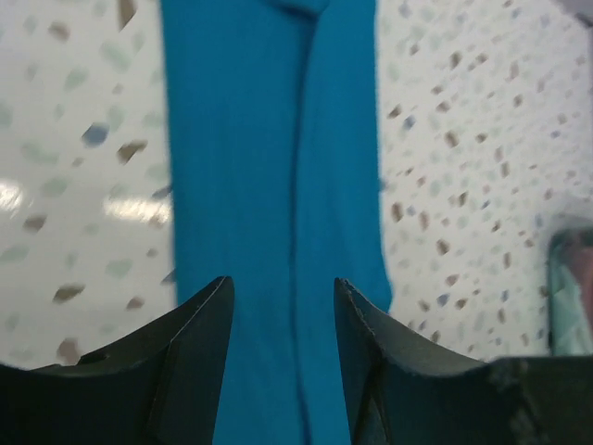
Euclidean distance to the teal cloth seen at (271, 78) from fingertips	208 mm
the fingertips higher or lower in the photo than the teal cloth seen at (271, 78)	lower
